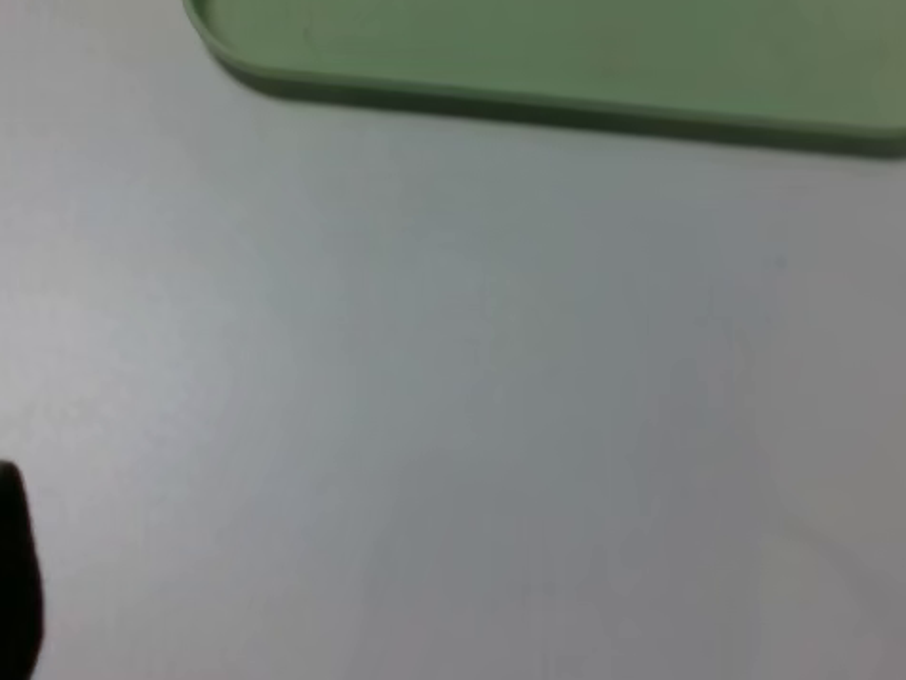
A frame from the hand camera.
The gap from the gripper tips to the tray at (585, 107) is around 0.261 m.
